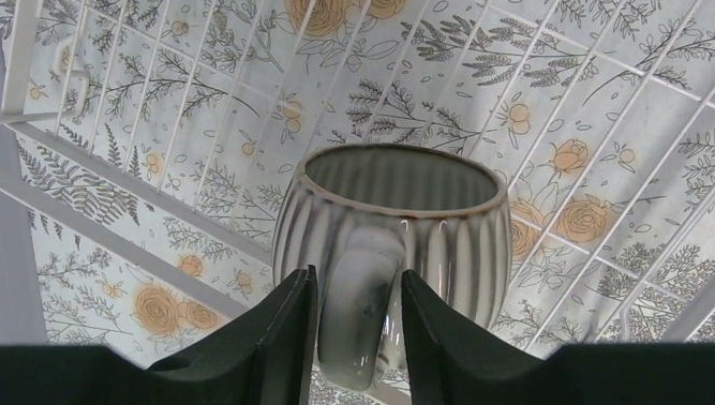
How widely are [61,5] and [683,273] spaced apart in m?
0.44

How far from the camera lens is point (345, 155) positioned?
0.716 feet

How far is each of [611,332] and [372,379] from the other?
0.22 metres

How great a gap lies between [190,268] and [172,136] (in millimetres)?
100

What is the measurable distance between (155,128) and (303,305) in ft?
0.86

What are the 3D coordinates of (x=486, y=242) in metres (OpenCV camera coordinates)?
(0.045, 0.014, 0.161)

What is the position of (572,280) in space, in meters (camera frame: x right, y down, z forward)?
(0.133, 0.048, 0.280)

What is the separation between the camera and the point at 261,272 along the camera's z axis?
0.34 m

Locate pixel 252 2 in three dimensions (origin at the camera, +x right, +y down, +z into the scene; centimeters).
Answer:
(-6.5, -12.4, 28.9)

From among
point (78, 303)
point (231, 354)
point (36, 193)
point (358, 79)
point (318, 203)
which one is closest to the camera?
point (231, 354)

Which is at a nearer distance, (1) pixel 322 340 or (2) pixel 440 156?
(1) pixel 322 340

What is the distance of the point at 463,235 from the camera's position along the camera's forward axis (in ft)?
0.51

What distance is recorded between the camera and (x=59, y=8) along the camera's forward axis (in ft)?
1.06

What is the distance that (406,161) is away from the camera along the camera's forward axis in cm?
21.7

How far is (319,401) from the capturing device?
1.157 feet

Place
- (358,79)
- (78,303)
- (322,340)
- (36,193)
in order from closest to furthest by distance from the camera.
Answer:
(322,340) < (36,193) < (358,79) < (78,303)

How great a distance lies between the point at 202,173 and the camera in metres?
0.33

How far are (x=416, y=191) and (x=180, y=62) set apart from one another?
0.20 m

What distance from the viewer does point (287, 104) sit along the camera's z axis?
29.9 cm

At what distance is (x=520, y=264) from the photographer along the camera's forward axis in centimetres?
28.6

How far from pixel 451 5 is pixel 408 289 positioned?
0.20 m

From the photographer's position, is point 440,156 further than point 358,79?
No

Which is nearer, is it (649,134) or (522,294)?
(649,134)
